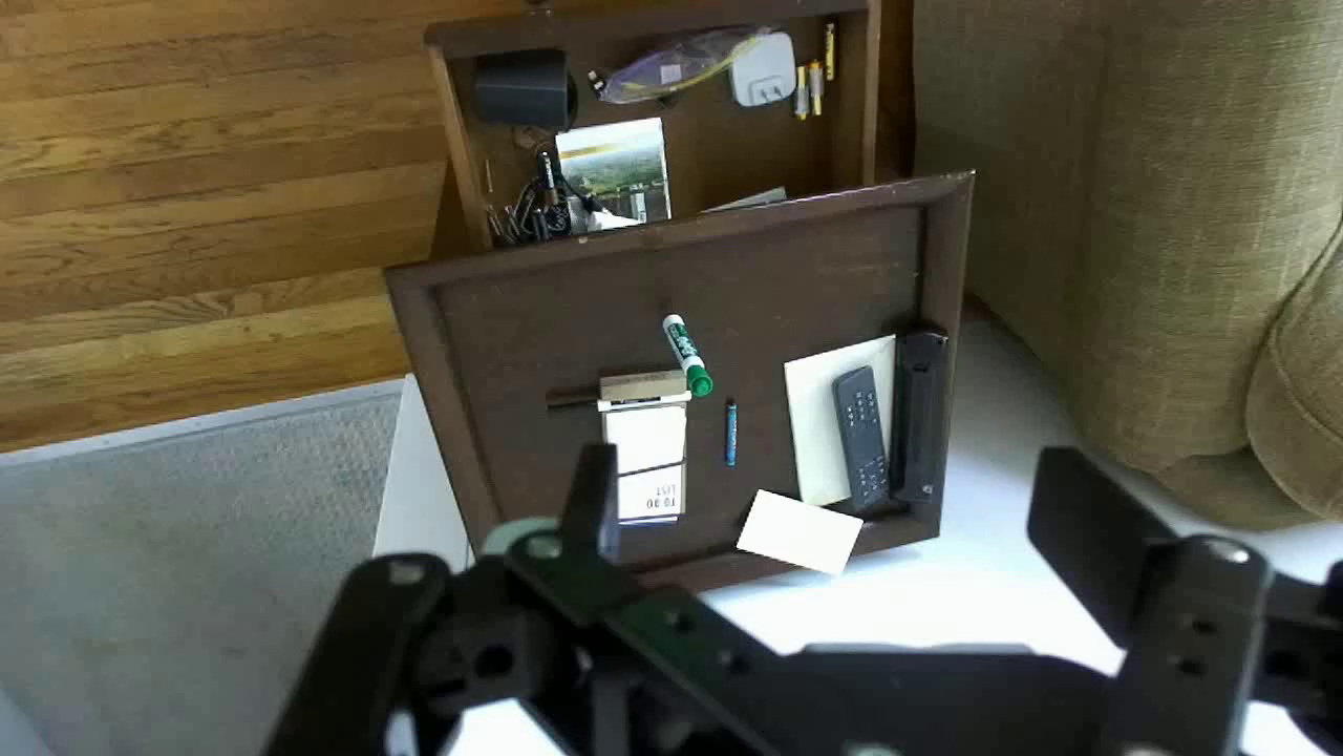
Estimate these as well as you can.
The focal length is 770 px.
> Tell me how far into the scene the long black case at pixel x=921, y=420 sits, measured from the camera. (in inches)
Depth: 30.4 inches.
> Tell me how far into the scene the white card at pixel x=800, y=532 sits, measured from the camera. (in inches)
Depth: 33.6 inches.
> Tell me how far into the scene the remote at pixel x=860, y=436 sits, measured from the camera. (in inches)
Depth: 30.6 inches.
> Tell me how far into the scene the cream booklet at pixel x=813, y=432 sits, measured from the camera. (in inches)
Depth: 31.3 inches.
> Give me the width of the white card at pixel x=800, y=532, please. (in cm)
I'd put it at 7.2 centimetres.
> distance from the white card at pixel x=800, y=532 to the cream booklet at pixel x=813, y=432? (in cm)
12.9 centimetres or so.
